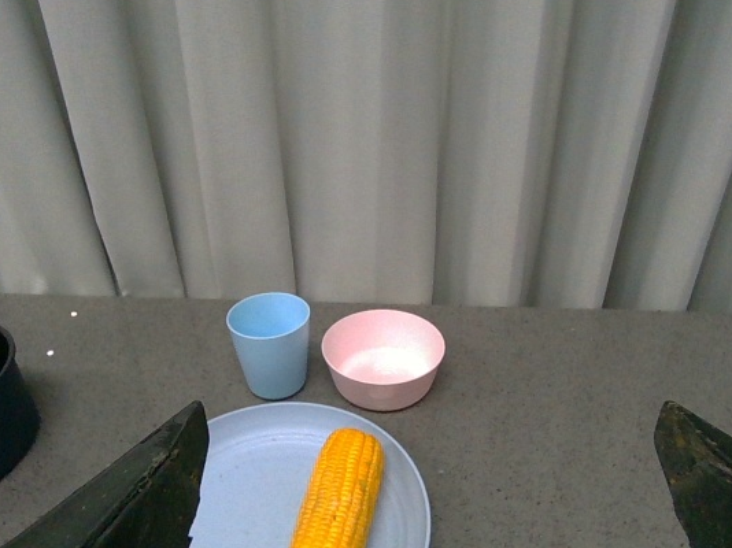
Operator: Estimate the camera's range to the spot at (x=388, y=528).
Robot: Depth: 392 mm.
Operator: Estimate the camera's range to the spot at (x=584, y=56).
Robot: Depth: 570 mm.
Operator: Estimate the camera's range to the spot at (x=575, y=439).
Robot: Depth: 482 mm.
